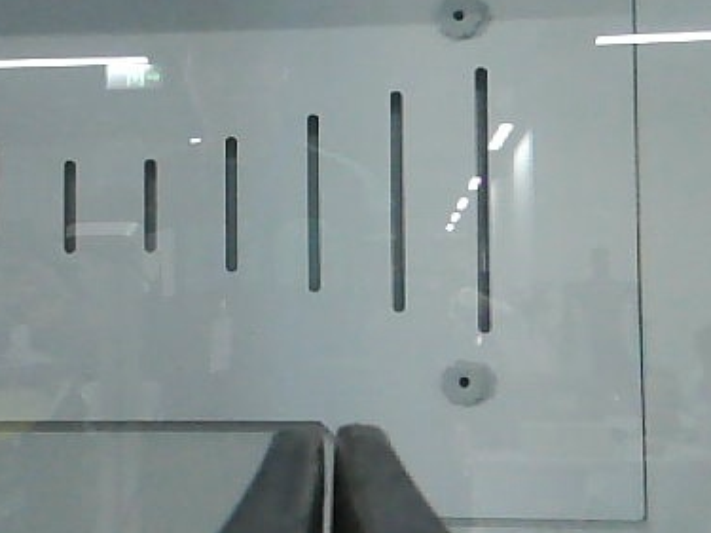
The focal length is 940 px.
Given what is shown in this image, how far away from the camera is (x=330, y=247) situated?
1096mm

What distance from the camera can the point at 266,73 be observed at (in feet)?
3.635

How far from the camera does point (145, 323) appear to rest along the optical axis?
1100mm

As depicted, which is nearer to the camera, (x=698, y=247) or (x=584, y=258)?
(x=698, y=247)

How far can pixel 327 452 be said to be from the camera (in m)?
0.142

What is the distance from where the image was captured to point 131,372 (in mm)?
1099

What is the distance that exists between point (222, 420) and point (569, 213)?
472 millimetres

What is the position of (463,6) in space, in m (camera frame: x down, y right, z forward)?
(-0.305, 0.127, 1.105)

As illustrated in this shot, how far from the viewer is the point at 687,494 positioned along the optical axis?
0.969 metres

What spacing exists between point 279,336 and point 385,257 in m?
0.156

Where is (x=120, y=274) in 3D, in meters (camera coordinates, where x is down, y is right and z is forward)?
(0.009, -0.278, 1.102)

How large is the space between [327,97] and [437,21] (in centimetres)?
15.7

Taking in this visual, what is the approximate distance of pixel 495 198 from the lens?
1.092m

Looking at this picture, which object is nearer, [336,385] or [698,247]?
[698,247]

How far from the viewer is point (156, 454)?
3.655 feet

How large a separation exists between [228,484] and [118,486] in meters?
0.163

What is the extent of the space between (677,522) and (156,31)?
0.802 m

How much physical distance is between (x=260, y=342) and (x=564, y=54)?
19.20 inches

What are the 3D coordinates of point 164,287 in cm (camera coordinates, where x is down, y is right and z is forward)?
(2.5, -22.6, 110.0)

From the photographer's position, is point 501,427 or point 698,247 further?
point 501,427

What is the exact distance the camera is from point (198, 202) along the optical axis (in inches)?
43.41
